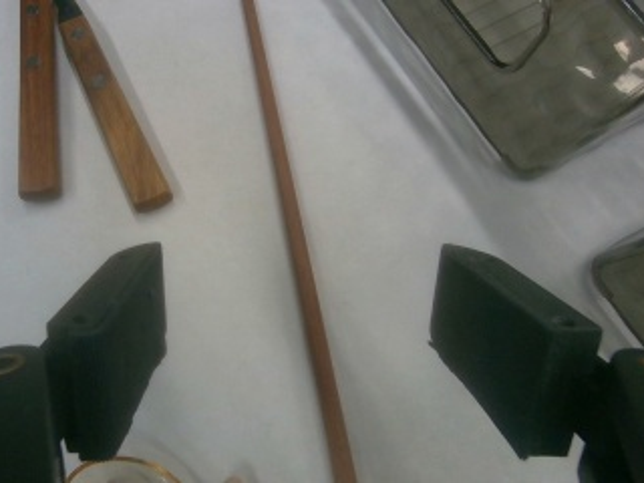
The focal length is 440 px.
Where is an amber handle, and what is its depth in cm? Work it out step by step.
Position in the image: (145, 184)
Edge pixels: (98, 120), (127, 106)
Apparent span = sqrt((127 - 98)**2 + (120 - 106)**2) = 32 px
True span ~ 1.3 cm
Depth = focal length * true span / apparent span = 440 * 1.3 / 32 = 17.9 cm
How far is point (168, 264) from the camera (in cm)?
17.5
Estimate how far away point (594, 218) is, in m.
0.173
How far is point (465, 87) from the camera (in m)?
0.179
